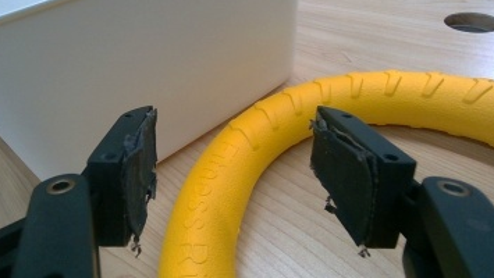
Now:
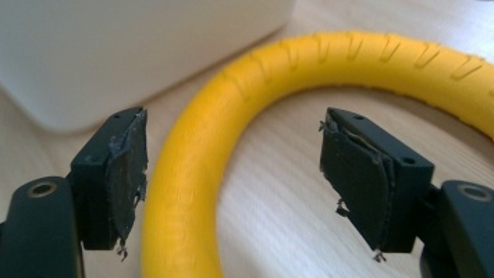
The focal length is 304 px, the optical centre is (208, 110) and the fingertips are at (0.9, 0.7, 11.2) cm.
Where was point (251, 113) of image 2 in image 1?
[262, 162]
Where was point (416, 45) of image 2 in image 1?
[418, 76]
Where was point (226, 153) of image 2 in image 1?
[242, 201]
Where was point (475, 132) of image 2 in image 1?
out of view
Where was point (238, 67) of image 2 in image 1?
[244, 118]
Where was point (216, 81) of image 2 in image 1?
[223, 133]
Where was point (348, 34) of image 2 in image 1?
[347, 75]
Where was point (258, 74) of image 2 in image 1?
[264, 122]
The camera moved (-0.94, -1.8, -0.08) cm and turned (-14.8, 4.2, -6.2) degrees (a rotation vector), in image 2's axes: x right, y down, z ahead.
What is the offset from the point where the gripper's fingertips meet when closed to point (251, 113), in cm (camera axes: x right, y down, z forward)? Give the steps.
In image 1: (262, 162)
Lens distortion: small
Without the rotation = (262, 162) rotated by (14.8, -4.2, 6.2) degrees = (237, 87)
Shift in y = 87 − 113 = -26 px
Pixels from centre = 87 − 110 = -23 px
Depth = (focal length × move down − pixels from centre × move ahead) ÷ shift = (304 × (-1.8) − (-23) × (-0.08)) ÷ (-26) = (-547.2 − 1.84) ÷ (-26) = -549.04 ÷ (-26) = 21.1 cm
Right of the camera = (x − centre x) × depth ÷ focal length = (251 − 208) × 21.1 ÷ 304 = 3.0 cm
Down from the camera = (y − centre y) × depth ÷ focal length = (113 − 110) × 21.1 ÷ 304 = 0.2 cm
Offset = (right, down, depth) − fingertips = (3.0, 0.2, 21.1) − (0.9, 0.7, 11.2) = (2.1, -0.5, 9.9) cm
Between the fingers? no
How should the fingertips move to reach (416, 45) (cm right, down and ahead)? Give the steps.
In image 1: (418, 76)
Lens distortion: small
Without the rotation = (418, 76) rotated by (14.8, -4.2, 6.2) degrees = (403, 19)
Shift in y = 19 − 45 = -26 px
Pixels from centre = 19 − 110 = -91 px
Depth = (focal length × move down − pixels from centre × move ahead) ÷ shift = (304 × (-1.8) − (-91) × (-0.08)) ÷ (-26) = (-547.2 − 7.28) ÷ (-26) = -554.48 ÷ (-26) = 21.3 cm
Right of the camera ≈ 14.8 cm
Down from the camera ≈ -4.7 cm
Offset = (right, down, depth) − fingertips = (14.8, -4.7, 21.3) − (0.9, 0.7, 11.2) = (13.9, -5.4, 10.1) cm
Between the fingers? no
